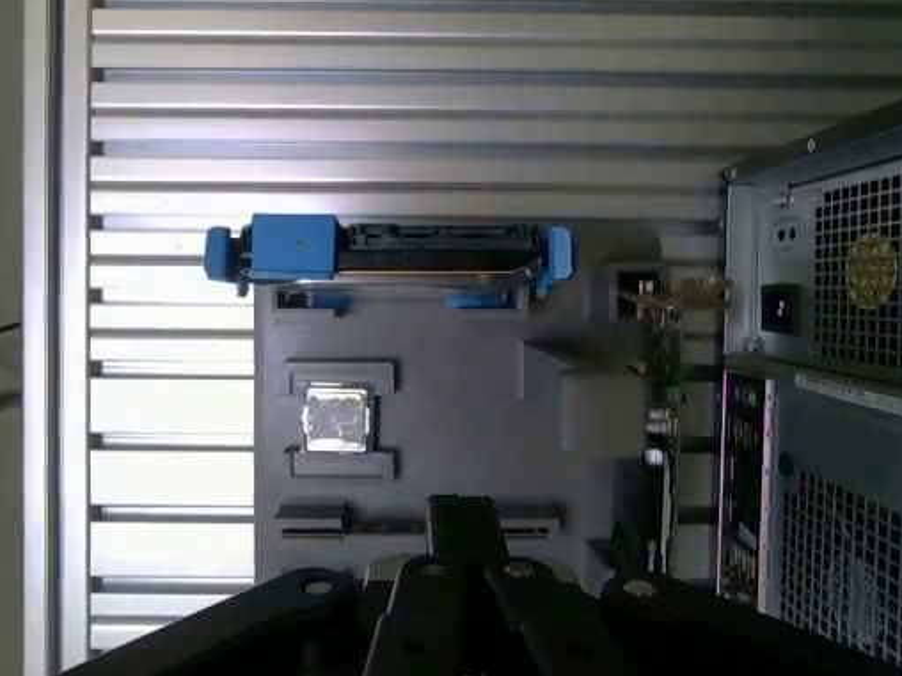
> How wide is the small silver chip, so I know how far to open the claw?
35 millimetres
